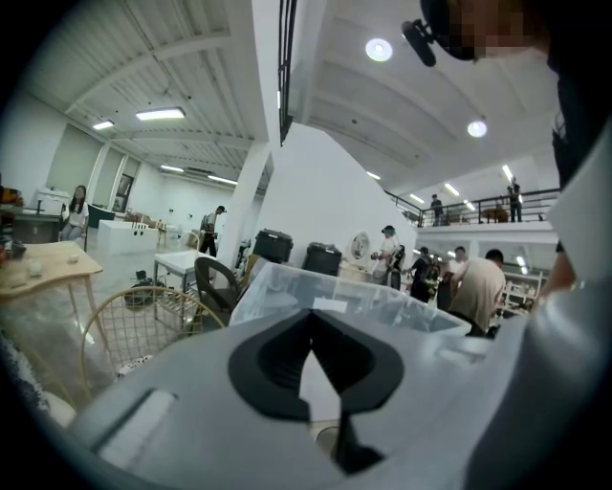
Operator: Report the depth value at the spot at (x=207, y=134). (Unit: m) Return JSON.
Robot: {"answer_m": 2.1}
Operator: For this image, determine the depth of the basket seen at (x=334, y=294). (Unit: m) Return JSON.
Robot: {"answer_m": 0.6}
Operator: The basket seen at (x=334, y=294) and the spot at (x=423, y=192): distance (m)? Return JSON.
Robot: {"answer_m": 8.9}
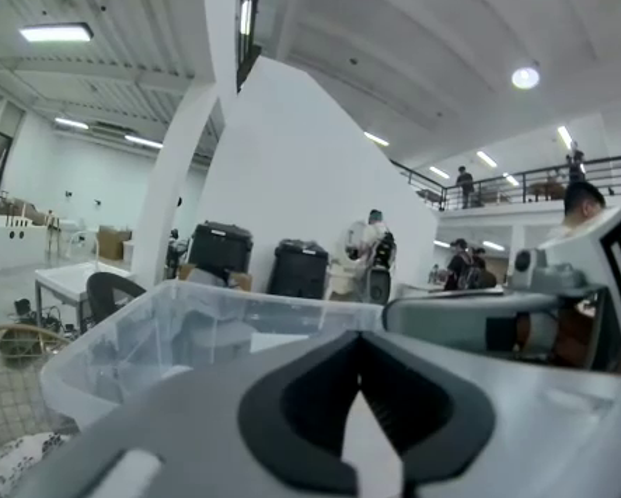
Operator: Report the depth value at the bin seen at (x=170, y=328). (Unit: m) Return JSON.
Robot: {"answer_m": 0.5}
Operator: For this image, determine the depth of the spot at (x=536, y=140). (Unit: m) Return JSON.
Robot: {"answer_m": 3.6}
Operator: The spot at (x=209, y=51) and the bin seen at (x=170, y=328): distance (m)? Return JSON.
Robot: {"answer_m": 1.9}
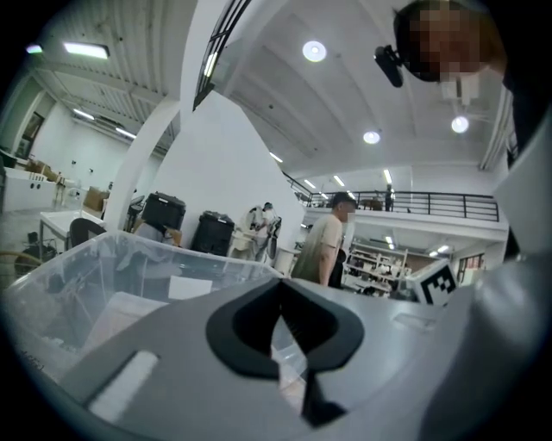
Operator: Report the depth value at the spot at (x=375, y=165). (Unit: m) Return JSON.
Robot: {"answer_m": 5.0}
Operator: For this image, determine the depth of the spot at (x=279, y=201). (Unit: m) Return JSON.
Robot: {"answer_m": 3.6}
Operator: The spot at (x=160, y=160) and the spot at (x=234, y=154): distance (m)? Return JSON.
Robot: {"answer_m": 3.1}
